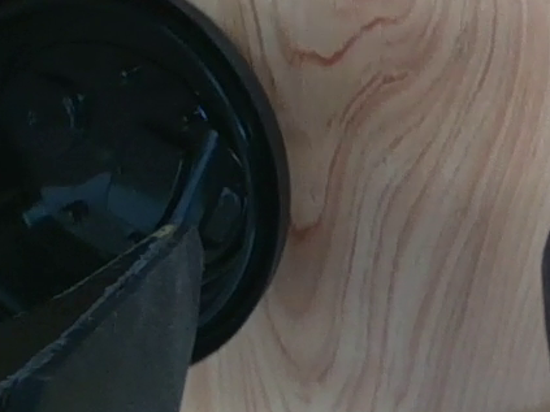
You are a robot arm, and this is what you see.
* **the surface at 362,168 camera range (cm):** 18.6
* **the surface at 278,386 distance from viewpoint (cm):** 21.2
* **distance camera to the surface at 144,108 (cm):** 18.9
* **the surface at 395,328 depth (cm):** 19.6
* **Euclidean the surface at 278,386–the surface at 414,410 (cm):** 3.4
